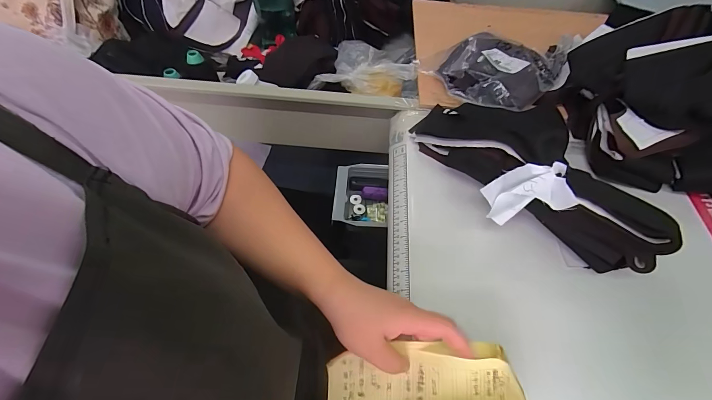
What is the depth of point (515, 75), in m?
0.578
